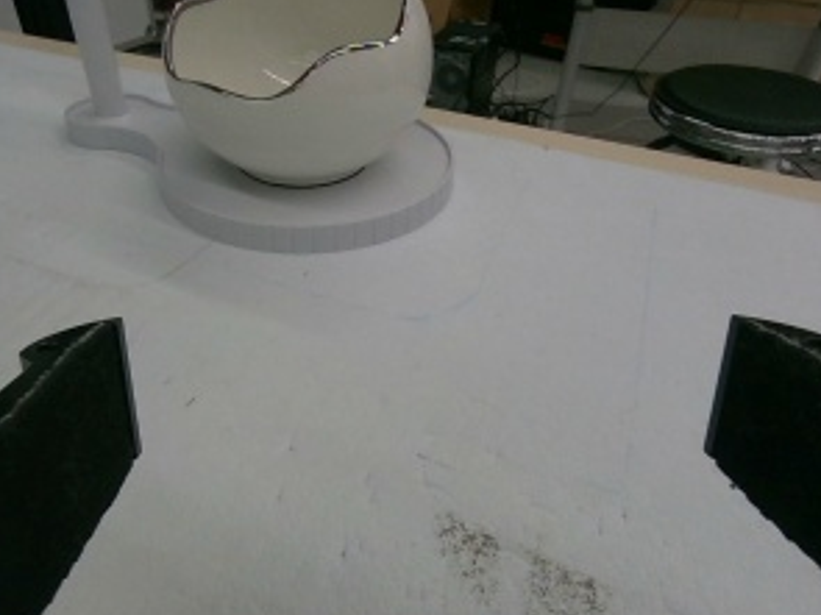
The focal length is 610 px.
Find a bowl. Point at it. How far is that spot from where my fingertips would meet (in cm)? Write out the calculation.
Where the fingertips would meet: at (403, 351), depth ≈ 11.2 cm
Bowl: at (262, 29), depth ≈ 32.9 cm
Forward = object depth - fingertip depth = 32.9 - 11.2 = 21.7 cm
Right of the fingertips ≈ -5.9 cm
Down from the fingertips ≈ -16.4 cm
Straight-line distance = √(forward² + right² + down²) = √(21.7² + (-5.9)² + (-16.4)²) = 27.8 cm
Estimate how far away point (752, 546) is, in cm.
17.8
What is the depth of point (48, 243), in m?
0.295
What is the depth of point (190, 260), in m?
0.286
